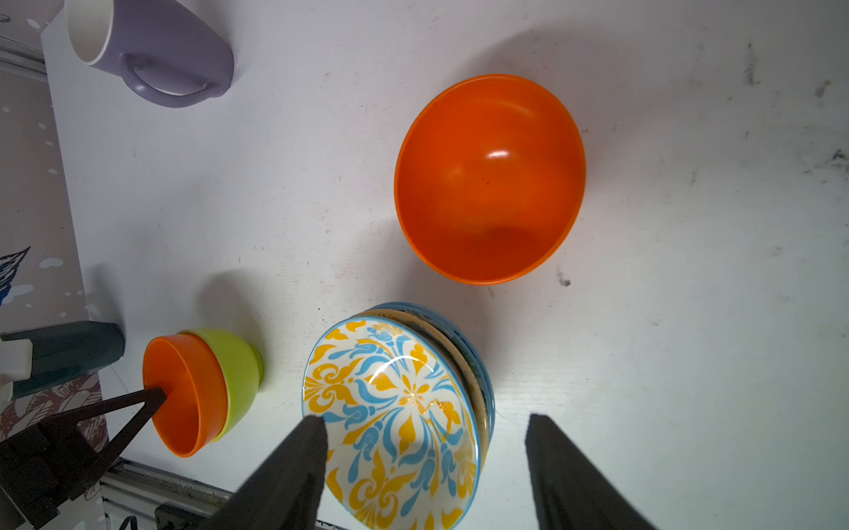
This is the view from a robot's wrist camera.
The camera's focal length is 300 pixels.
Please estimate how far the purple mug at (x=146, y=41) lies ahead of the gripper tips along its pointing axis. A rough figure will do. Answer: Around 0.24m to go.
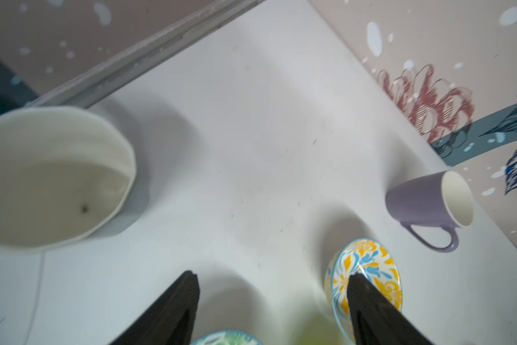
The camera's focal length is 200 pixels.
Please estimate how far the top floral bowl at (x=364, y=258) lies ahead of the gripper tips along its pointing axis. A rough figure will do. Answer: Around 0.15m to go.
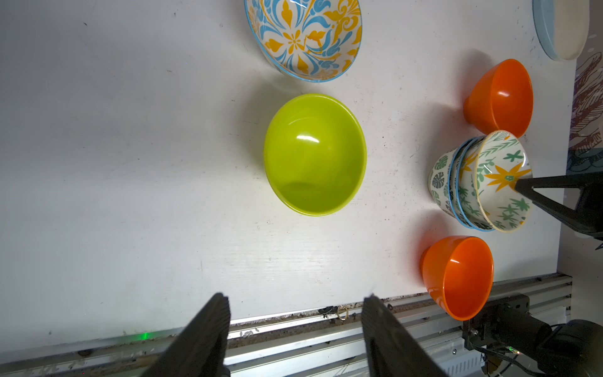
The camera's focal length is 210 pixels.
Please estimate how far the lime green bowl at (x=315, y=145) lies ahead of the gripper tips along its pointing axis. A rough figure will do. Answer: Around 0.18m to go.
